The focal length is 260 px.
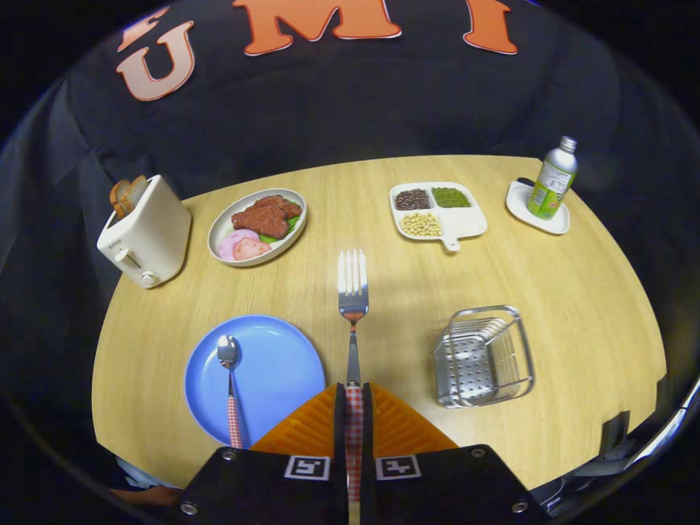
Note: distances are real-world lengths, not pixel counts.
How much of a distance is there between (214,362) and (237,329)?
6.6cm

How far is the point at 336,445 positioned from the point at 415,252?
0.348m

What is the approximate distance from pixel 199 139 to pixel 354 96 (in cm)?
45.1

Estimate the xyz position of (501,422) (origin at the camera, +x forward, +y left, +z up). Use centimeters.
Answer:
(20.7, -17.1, -20.2)

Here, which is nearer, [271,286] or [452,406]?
[452,406]

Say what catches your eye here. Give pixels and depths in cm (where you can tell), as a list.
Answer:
- green-labelled bottle (553, 181): 33.1 cm
- white toaster (147, 231): 35.6 cm
- wooden table (557, 302): 28.7 cm
- fork (352, 302)
- spoon (228, 374): 29.4 cm
- wire cutlery holder (485, 356)

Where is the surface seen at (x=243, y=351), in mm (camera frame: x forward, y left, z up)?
(317, 144, -134)

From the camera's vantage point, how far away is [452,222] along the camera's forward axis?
41.0cm

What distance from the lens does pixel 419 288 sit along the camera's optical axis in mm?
349

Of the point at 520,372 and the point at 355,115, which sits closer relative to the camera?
the point at 520,372

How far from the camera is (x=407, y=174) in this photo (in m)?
0.541

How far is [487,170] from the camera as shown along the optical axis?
0.518m

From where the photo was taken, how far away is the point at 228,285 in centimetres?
40.9

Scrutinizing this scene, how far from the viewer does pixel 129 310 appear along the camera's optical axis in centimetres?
40.9

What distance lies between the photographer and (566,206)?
40.6 cm

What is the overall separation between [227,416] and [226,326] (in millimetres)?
141

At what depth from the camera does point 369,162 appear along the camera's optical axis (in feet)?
1.991

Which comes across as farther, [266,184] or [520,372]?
[266,184]
